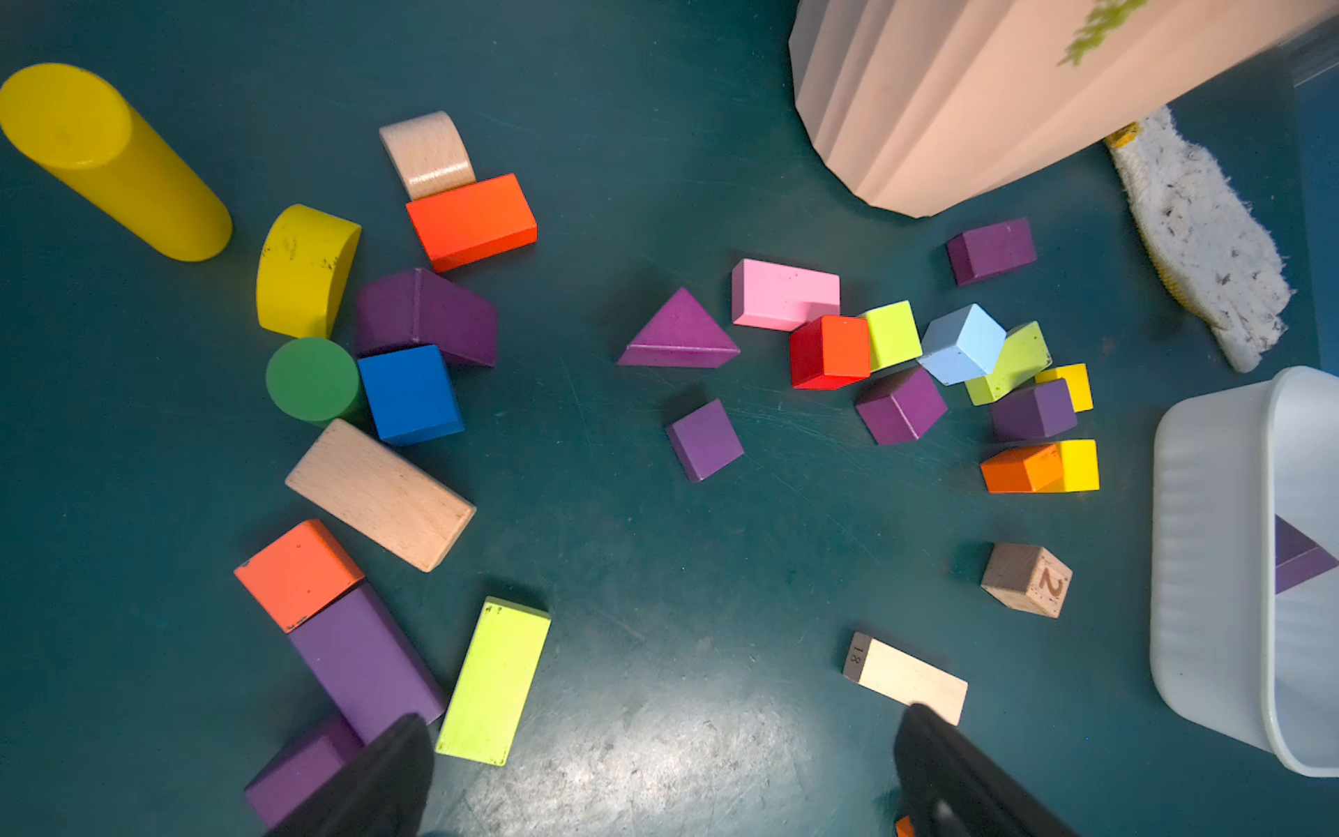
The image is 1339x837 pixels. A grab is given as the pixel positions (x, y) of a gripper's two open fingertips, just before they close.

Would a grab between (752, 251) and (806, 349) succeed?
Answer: No

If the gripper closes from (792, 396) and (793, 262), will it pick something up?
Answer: Yes

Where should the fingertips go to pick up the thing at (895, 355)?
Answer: [[814, 407], [815, 260]]

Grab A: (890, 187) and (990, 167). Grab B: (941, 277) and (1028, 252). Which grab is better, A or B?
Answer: B

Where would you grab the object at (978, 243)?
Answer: [[973, 216], [994, 295]]

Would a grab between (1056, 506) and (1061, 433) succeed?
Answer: Yes

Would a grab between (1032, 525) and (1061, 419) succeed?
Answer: Yes

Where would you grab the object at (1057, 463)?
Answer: [[1023, 520], [1064, 431]]

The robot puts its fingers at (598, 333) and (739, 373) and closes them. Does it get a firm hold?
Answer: Yes

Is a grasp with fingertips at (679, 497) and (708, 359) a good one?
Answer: No

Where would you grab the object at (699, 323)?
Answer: [[653, 407], [681, 270]]

